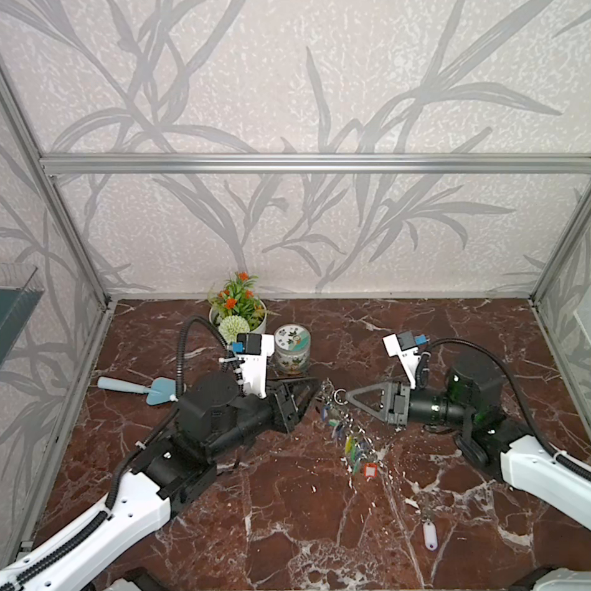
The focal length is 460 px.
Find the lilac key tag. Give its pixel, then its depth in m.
(430, 534), 0.849 m
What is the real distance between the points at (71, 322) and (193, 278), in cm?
32.2
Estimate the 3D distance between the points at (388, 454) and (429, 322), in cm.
40.3
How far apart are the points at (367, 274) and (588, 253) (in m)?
0.527
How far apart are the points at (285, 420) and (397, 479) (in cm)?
39.5
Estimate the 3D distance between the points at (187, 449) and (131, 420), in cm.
46.8
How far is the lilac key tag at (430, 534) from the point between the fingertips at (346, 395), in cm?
33.4
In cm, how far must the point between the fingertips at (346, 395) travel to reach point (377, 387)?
5.5
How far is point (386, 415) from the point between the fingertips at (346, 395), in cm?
7.4
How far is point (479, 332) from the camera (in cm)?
117.6
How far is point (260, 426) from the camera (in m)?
0.637
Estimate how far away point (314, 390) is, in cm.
69.9
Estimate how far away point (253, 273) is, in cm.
123.3
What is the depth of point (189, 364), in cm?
110.5
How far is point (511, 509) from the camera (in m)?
0.876
